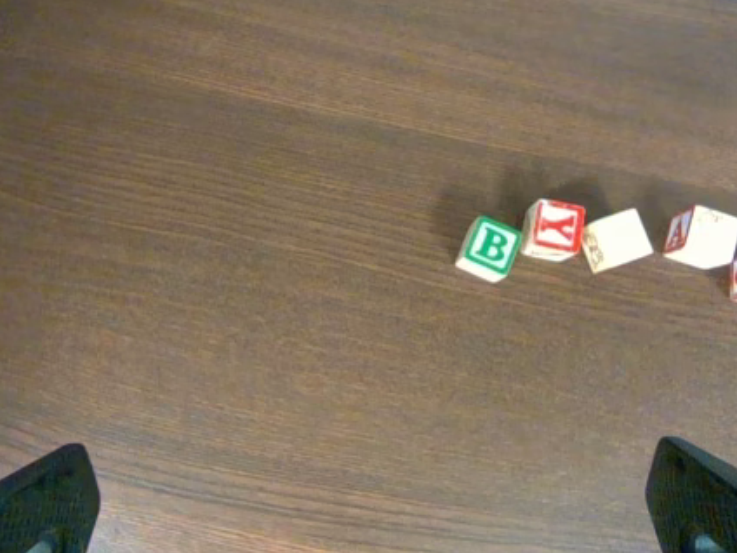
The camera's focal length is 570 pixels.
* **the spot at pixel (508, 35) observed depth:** 40.2 centimetres.
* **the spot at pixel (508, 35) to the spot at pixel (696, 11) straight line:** 14.0 centimetres.
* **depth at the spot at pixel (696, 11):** 40.4 centimetres.
